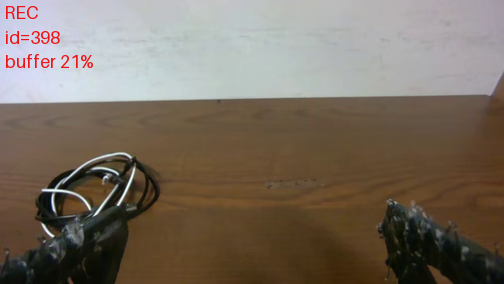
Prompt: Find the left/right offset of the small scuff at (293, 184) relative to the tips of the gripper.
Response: 6.0 centimeters to the right

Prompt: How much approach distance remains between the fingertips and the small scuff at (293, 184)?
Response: 23.1 centimeters

